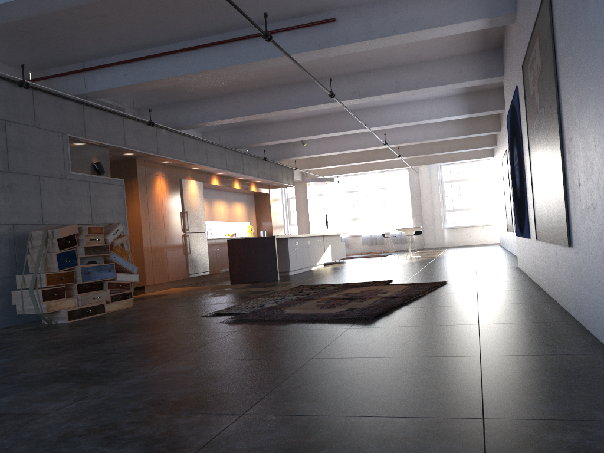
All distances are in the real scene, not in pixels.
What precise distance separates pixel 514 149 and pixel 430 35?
2386 mm

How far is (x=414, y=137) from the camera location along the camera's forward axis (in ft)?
51.2

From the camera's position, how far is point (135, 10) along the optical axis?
681 cm

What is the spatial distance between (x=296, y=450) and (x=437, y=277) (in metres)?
7.12

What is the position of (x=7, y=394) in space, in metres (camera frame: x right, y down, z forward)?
(-1.96, 0.97, 3.24)

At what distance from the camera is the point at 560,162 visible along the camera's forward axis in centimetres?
423

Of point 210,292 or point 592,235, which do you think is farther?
point 210,292

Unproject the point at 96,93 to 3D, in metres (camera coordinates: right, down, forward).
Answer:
(-3.71, -2.35, 8.51)

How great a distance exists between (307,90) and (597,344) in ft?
27.1

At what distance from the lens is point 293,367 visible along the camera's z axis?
3.33 metres

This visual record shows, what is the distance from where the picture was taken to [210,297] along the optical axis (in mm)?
8528

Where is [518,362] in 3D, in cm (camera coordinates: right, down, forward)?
(112, 72, 303)

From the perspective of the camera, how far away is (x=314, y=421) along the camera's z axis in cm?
232

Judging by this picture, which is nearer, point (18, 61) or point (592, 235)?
point (592, 235)

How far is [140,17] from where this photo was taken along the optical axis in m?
7.01

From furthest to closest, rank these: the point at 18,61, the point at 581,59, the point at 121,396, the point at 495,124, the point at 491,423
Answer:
the point at 495,124 > the point at 18,61 > the point at 581,59 > the point at 121,396 > the point at 491,423

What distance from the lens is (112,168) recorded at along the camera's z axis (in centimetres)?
1059

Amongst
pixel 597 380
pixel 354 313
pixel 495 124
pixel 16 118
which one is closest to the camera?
pixel 597 380

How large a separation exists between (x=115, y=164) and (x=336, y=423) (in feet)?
31.5

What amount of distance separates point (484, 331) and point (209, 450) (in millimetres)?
2558

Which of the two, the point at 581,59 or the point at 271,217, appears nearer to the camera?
the point at 581,59

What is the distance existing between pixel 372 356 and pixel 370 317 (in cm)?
146

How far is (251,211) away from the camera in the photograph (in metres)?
17.0
